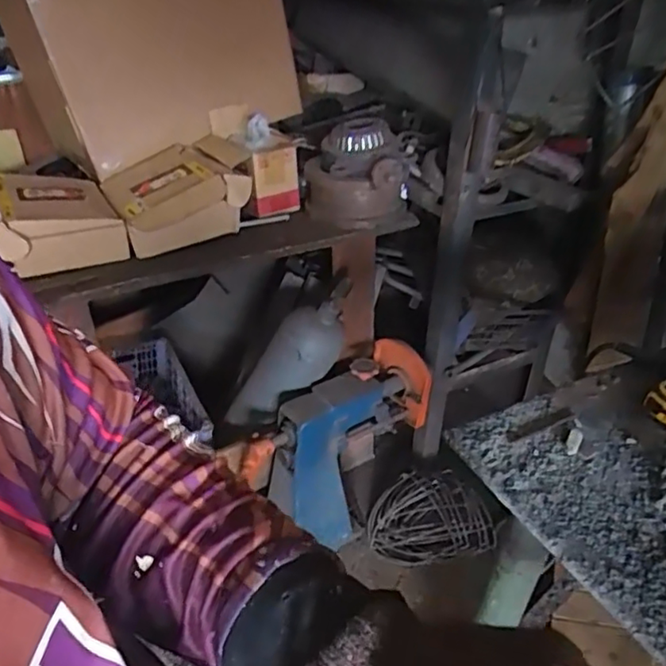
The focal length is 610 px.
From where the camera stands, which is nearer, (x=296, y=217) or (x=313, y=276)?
(x=296, y=217)

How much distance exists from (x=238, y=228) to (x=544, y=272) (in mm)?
740

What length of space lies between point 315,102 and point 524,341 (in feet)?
2.920

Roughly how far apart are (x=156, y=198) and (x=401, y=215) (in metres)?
0.504

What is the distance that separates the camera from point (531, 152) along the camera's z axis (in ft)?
4.732

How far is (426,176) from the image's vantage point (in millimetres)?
1377

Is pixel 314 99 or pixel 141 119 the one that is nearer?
pixel 141 119

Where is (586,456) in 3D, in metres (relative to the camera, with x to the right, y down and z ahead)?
(0.233, 0.114, 0.568)

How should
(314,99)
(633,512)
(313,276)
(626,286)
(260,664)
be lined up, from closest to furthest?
(260,664), (633,512), (626,286), (313,276), (314,99)

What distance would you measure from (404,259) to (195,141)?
2.162 feet

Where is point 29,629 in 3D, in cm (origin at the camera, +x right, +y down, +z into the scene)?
(-9.6, 9.3, 18.5)

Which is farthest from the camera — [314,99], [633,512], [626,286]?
[314,99]

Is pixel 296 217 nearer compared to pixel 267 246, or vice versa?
pixel 267 246

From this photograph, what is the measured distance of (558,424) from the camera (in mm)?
593

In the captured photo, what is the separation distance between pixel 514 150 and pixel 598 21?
294 mm

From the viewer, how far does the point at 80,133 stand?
4.207 feet

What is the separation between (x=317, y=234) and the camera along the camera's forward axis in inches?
49.37

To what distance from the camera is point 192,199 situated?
116.1cm

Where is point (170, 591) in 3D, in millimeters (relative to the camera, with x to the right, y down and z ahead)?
(-74, 118, 270)

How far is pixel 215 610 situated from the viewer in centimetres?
25.4

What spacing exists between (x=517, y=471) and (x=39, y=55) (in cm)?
121.2

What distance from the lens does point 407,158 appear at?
1.289m

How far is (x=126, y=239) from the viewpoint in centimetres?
112.6
